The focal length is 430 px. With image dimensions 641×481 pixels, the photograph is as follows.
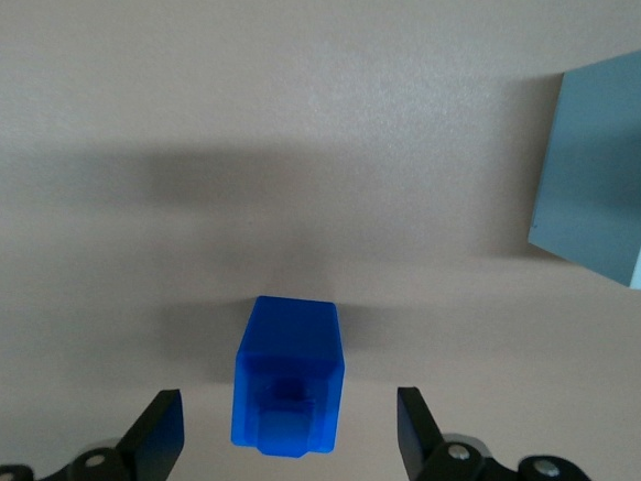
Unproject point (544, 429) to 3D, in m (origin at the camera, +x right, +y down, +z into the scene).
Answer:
(0.141, 0.120, 0.264)

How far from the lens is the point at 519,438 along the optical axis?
0.869ft

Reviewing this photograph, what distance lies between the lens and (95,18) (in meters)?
0.207

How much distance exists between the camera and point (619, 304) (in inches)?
9.68

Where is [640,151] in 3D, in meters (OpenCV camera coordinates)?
(0.120, -0.034, 0.158)

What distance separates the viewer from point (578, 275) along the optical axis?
0.241 meters

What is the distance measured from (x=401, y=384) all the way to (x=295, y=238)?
0.362 feet

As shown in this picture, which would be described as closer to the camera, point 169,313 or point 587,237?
point 587,237

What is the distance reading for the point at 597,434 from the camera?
0.265 m

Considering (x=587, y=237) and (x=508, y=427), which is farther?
(x=508, y=427)

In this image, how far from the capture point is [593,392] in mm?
259

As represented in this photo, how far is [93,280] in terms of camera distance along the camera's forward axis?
0.775ft

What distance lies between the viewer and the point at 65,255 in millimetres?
233

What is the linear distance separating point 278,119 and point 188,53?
2.13 inches

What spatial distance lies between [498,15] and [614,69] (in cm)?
6.2

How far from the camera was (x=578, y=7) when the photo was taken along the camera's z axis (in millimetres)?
210

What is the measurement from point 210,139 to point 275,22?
0.217 feet

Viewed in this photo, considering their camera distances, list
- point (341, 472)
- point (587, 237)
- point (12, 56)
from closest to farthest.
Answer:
1. point (587, 237)
2. point (12, 56)
3. point (341, 472)

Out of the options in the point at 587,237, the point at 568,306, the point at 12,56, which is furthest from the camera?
the point at 568,306

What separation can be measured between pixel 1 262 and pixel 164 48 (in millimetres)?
148

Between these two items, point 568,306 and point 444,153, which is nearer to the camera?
point 444,153

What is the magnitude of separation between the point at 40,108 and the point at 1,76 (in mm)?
23

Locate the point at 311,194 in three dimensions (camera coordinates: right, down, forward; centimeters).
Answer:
(-0.5, -2.5, 22.8)
